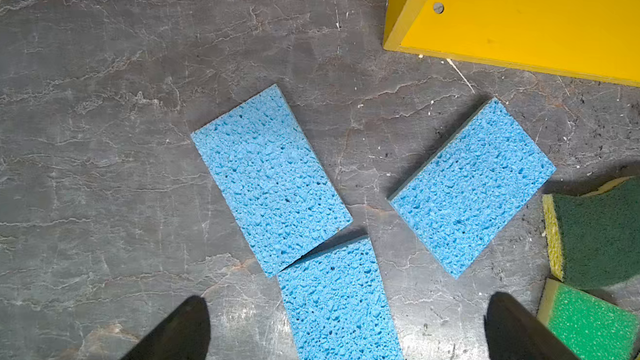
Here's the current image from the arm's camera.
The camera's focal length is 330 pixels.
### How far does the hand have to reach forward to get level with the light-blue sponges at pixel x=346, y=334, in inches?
3.6in ahead.

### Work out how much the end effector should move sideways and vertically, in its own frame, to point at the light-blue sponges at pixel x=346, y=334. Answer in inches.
Move the gripper 0.1in left and 5.8in down.

